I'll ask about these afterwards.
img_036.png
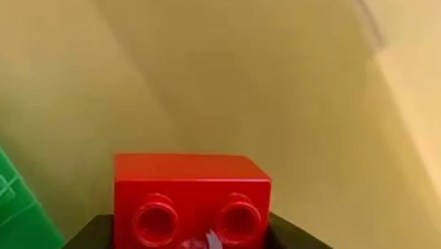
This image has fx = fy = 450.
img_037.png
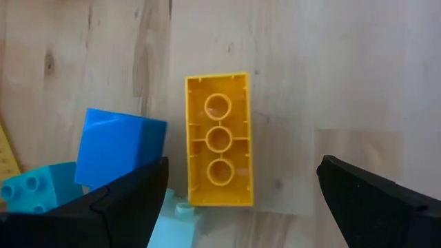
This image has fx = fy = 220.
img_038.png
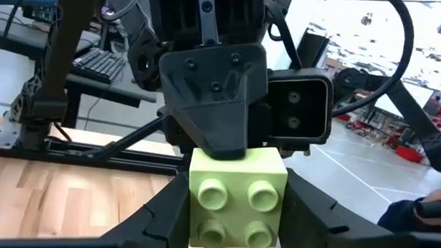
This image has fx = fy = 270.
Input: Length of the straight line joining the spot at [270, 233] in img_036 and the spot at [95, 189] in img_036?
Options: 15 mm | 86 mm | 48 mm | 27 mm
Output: 48 mm
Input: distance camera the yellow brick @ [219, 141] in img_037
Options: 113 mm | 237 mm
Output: 113 mm
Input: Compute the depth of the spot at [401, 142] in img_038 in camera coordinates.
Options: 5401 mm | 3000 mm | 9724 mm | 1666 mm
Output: 5401 mm
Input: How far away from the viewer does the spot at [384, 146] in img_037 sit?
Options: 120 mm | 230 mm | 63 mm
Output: 120 mm
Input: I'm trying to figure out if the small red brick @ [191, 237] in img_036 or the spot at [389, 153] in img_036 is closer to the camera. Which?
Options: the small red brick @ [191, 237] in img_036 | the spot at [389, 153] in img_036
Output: the small red brick @ [191, 237] in img_036
